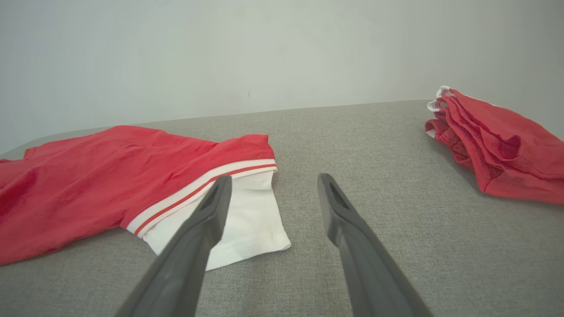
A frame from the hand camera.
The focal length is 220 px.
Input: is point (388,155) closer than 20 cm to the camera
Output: No
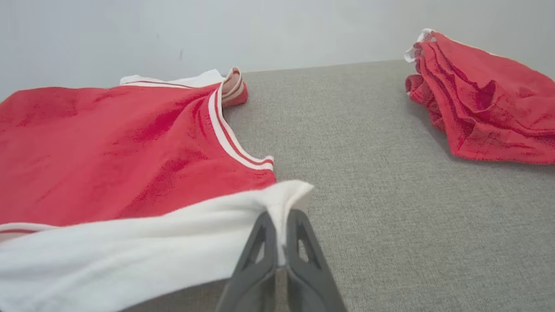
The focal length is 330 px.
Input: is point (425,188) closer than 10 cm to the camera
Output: No
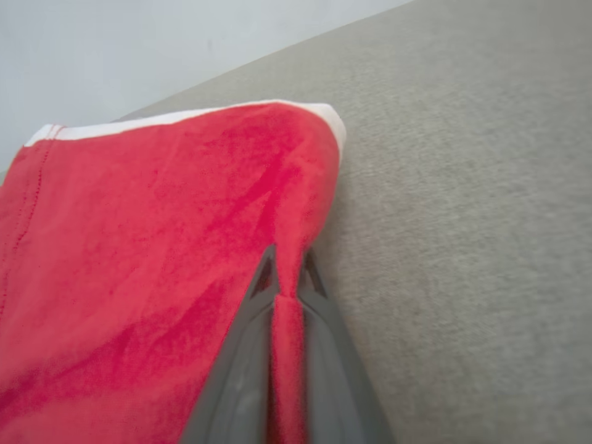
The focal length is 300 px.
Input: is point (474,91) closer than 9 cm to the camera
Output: No
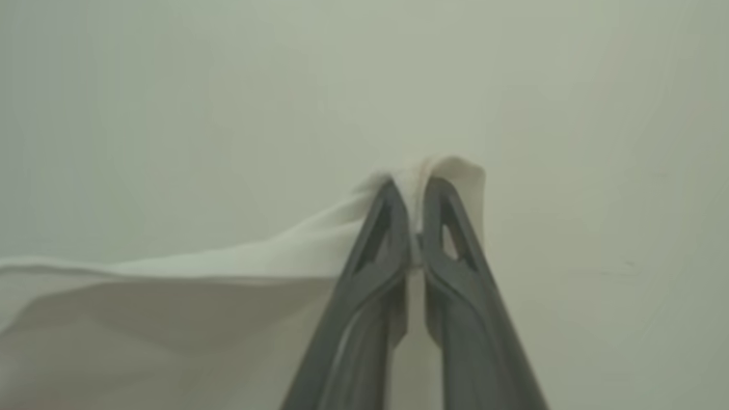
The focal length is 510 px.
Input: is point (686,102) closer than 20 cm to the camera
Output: No
